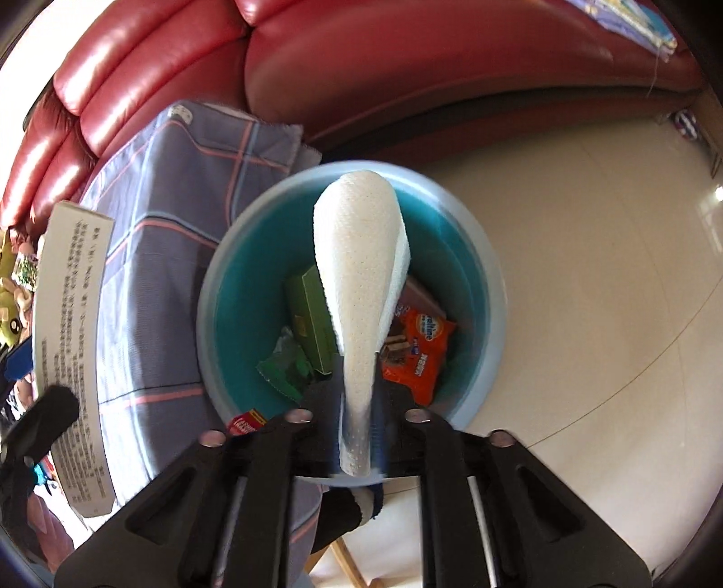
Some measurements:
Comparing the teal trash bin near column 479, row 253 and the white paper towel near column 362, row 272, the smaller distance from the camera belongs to the white paper towel.
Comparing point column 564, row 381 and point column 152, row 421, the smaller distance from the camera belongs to point column 152, row 421.
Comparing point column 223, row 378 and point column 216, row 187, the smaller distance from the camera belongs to point column 223, row 378.
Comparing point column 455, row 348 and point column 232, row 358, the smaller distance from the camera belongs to point column 232, row 358.
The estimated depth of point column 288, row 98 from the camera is 302 mm.
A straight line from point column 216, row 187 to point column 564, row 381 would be 733 mm long.
